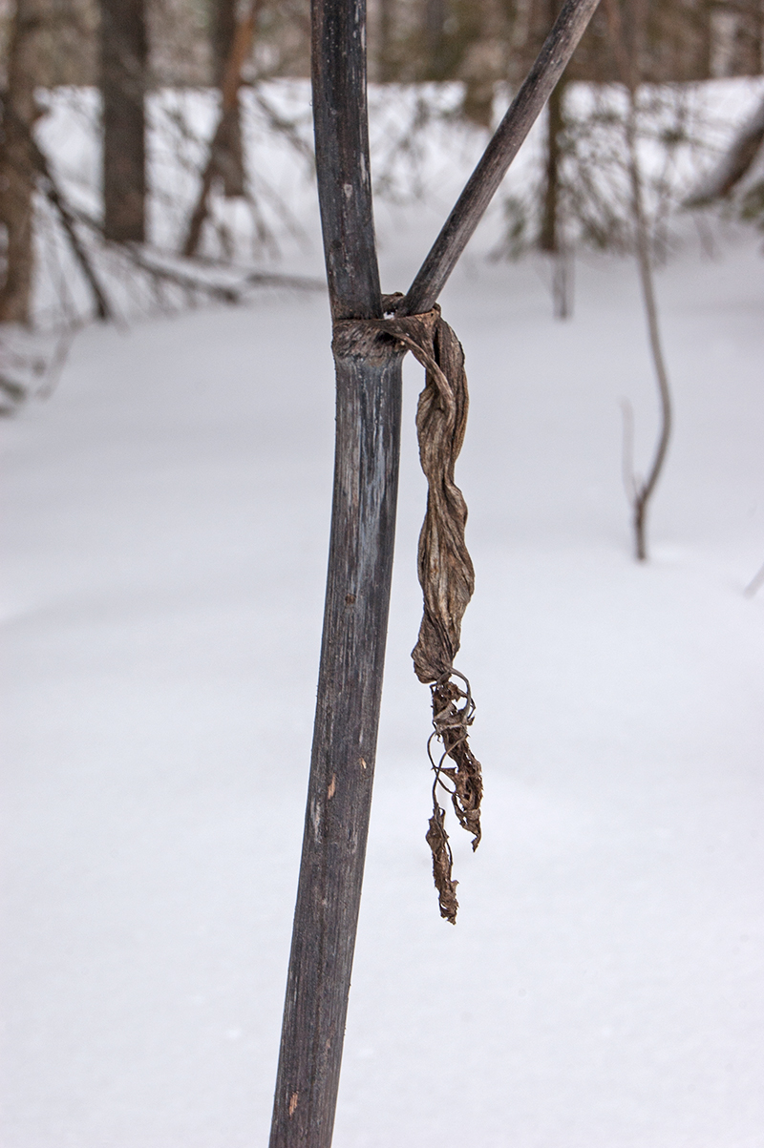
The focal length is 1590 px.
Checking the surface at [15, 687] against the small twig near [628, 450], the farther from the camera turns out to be the small twig near [628, 450].
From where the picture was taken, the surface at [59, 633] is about 1.28 meters away.
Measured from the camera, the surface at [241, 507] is 1.56 meters away.
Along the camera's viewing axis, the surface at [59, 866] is 0.98 meters out.
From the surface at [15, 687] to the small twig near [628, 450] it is 0.57 meters.
